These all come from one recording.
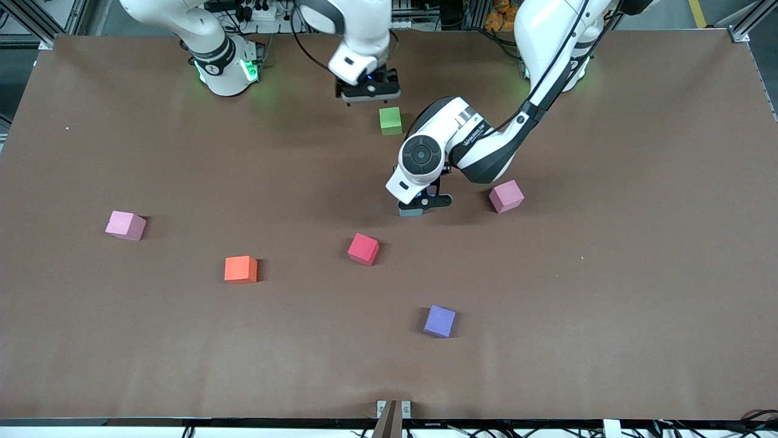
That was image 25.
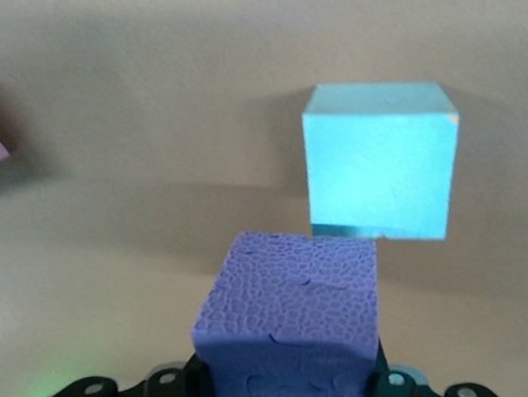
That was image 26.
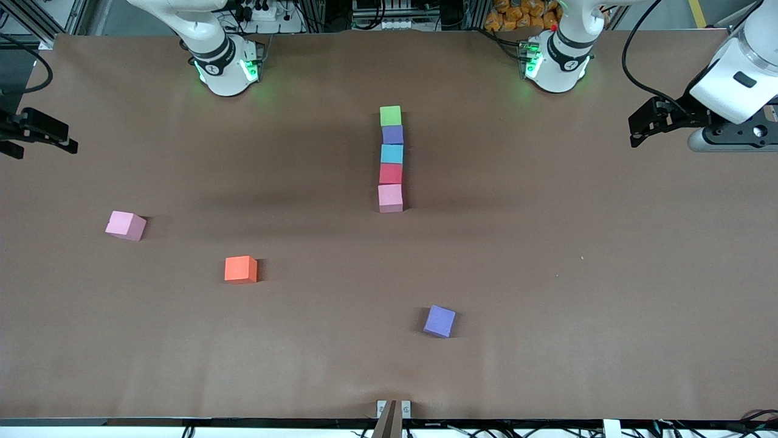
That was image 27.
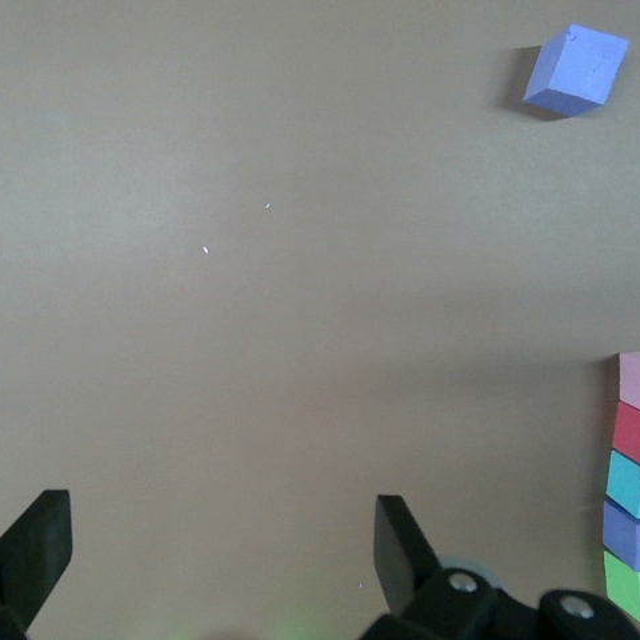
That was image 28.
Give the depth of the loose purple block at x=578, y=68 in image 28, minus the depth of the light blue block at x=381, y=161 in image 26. 0.351 m
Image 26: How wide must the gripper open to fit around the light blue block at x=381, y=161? about 0.060 m
